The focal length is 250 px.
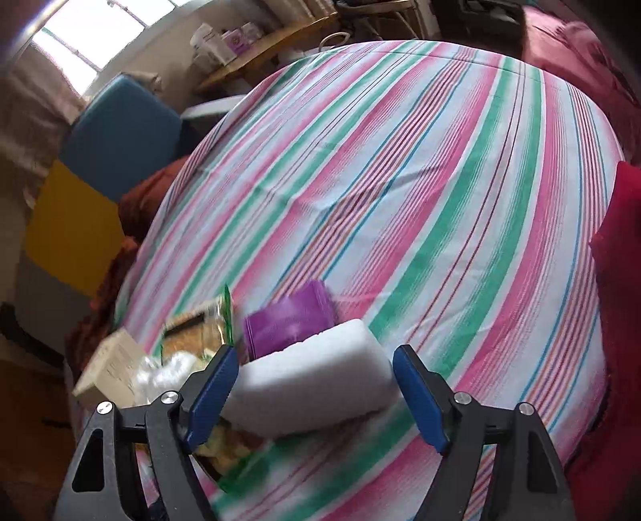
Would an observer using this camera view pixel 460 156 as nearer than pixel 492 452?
No

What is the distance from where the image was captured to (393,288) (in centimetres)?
14.2

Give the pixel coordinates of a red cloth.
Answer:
(621, 225)

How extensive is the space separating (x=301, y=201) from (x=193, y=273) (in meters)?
0.138

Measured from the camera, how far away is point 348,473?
0.109 meters

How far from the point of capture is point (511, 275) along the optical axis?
108 millimetres

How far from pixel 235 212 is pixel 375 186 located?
145mm

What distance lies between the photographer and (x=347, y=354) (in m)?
0.094

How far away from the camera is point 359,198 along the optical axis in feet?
0.579

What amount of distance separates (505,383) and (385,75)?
1.132 feet

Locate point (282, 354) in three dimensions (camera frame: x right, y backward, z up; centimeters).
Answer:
(-1.5, -10.6, -3.3)

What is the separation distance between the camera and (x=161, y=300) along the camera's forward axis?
25.5cm

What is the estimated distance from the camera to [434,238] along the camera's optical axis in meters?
0.140

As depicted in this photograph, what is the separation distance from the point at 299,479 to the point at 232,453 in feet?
0.160

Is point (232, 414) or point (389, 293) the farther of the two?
point (389, 293)

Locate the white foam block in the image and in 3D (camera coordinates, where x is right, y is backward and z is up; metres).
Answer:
[313,385], at (-0.001, -0.100, -0.046)

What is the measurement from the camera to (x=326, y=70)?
29.2 centimetres

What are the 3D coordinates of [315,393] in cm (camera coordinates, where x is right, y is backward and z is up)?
(0.0, -10.2, -5.1)

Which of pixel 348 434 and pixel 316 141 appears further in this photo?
pixel 316 141
